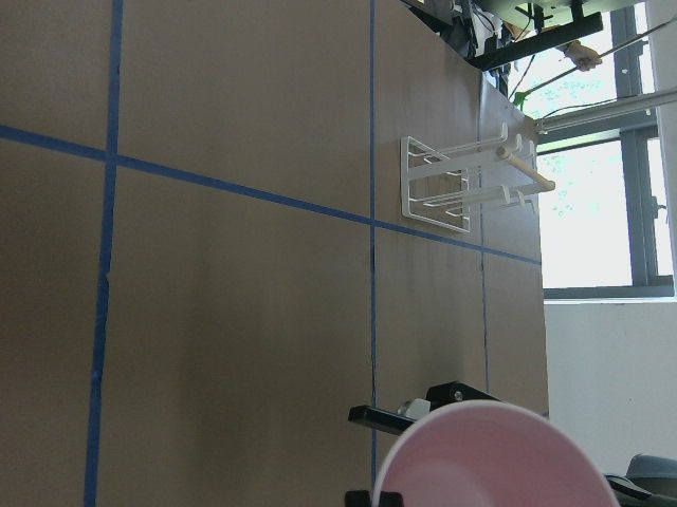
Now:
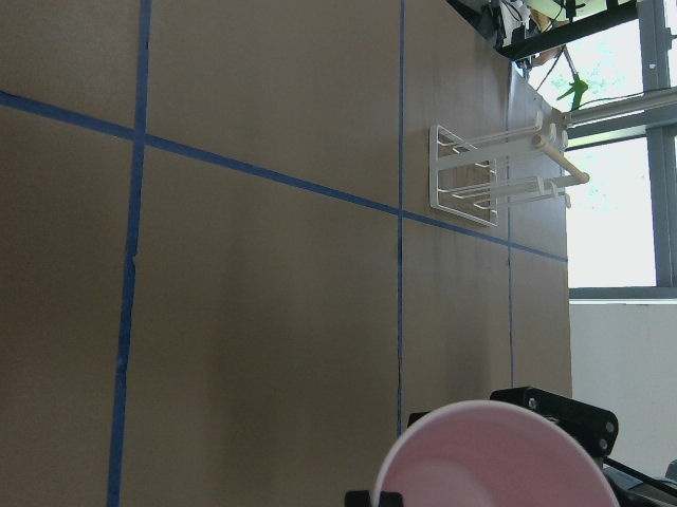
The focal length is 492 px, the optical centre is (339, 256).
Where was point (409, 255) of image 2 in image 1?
[382, 263]
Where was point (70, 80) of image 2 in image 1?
[42, 106]
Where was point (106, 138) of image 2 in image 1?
[78, 160]
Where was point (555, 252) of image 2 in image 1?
[529, 256]
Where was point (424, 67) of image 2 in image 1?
[395, 80]
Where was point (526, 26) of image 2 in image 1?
[498, 36]
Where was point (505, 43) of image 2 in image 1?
[477, 53]
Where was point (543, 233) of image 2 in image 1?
[516, 238]
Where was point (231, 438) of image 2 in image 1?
[205, 446]
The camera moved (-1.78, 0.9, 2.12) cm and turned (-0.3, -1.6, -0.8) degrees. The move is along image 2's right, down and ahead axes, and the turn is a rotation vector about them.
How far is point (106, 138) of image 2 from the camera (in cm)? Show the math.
In image 1: (78, 160)
Lens distortion: small
Corrected for the turn = (78, 160) rotated by (0.3, 1.6, 0.8) degrees = (96, 155)
Shift in y = 155 - 138 = 17 px
Pixels from centre = 155 - 256 = -101 px
Depth = (focal length * move down - pixels from centre * move ahead) / shift = (492 * 0.9 - (-101) * 2.12) / 17 = (442.8 - (-214.12)) / 17 = 656.92 / 17 = 38.6 cm
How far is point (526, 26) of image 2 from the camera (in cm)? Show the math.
In image 1: (498, 36)
Lens distortion: small
Corrected for the turn = (498, 36) rotated by (0.3, 1.6, 0.8) degrees = (517, 33)
Shift in x = 517 - 526 = -9 px, too small to triangulate
Estimated depth ~ 140.5 cm
